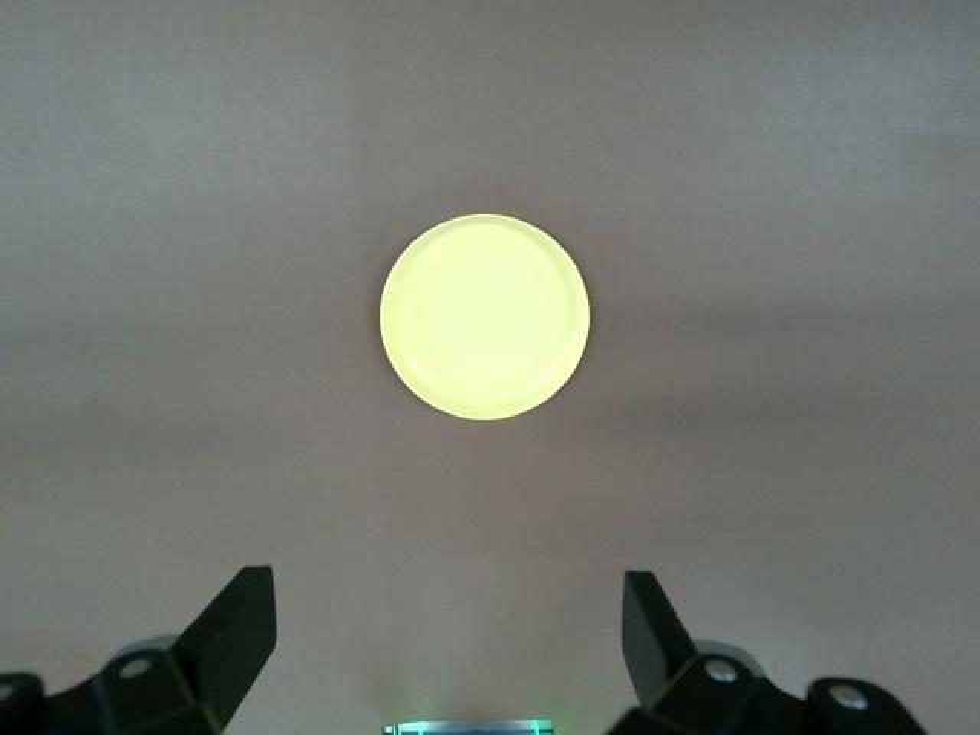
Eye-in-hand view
Operator: Where do I need to move, side to side and up and down, to be pointing at the yellow plate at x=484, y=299?
Robot: right by 0.6 cm, then up by 8.0 cm
Operator: How far ahead, along the approach direction, is the yellow plate from the gripper fingers?
Robot: approx. 38.4 cm
